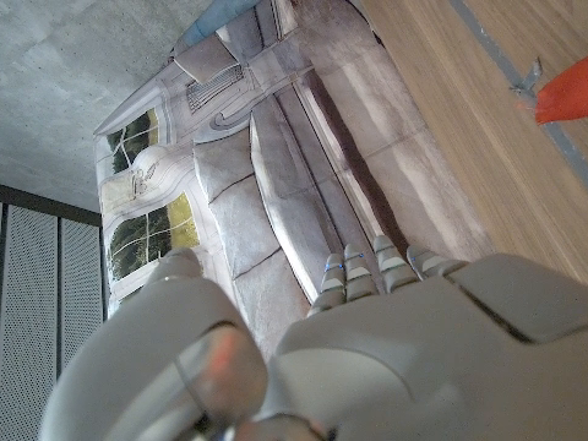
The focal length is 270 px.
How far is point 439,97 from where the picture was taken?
1.513 ft

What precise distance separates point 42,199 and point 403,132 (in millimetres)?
1604

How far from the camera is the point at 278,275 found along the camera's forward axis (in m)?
0.58

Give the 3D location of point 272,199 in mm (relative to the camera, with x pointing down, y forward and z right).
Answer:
(-43, 610, -45)

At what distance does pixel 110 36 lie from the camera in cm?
88.7

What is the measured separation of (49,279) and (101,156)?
0.69m

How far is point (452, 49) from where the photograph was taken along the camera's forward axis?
36.5 cm

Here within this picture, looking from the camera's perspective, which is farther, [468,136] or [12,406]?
[12,406]

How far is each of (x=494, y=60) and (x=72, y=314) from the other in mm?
1637

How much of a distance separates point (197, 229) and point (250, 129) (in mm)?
274

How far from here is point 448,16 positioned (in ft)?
1.13

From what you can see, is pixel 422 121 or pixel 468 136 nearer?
pixel 468 136

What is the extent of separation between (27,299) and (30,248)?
0.20m

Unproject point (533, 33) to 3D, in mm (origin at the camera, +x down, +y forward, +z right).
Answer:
(-152, 231, 212)

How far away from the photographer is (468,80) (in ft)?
1.16

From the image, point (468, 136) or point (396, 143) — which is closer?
point (468, 136)

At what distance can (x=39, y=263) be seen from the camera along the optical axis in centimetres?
124.9

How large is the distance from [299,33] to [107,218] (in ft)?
2.40

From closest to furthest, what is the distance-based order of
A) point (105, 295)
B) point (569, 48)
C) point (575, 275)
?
1. point (569, 48)
2. point (575, 275)
3. point (105, 295)

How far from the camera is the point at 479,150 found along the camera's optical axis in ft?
1.29

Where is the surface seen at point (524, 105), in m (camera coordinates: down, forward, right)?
(-0.108, 0.268, 0.238)

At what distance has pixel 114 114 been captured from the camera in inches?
38.82

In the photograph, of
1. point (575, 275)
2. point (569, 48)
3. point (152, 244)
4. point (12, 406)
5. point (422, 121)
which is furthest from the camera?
point (12, 406)
